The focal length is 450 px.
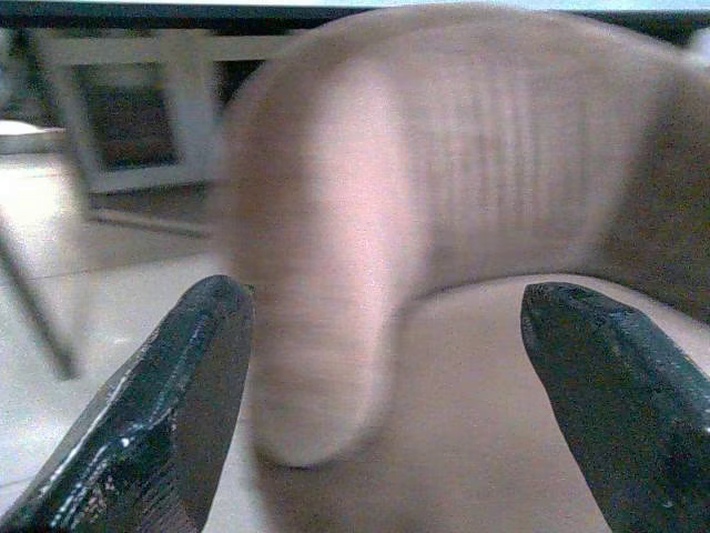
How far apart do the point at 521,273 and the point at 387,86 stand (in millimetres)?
364

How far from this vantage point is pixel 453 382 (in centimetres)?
52.2

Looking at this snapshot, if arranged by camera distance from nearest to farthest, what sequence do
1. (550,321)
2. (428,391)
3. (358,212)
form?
(550,321), (358,212), (428,391)

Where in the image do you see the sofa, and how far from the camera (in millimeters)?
(444, 167), 555 millimeters

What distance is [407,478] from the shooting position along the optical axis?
0.435m

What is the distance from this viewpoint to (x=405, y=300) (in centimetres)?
59.5

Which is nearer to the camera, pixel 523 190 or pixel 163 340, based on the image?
pixel 163 340

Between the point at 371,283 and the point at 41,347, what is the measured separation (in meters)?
0.912

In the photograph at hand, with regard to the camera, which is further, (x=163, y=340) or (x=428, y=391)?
(x=428, y=391)

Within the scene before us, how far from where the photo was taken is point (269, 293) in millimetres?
348

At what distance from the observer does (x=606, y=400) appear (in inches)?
2.84

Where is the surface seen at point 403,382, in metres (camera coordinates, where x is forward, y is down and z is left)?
(0.522, 0.137, -0.056)

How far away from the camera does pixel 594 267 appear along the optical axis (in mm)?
723

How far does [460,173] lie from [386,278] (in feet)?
0.636

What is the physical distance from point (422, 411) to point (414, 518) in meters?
0.108

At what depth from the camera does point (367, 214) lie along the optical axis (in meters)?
0.432

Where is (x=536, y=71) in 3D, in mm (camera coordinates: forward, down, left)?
(588, -250, -237)

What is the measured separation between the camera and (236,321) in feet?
0.284
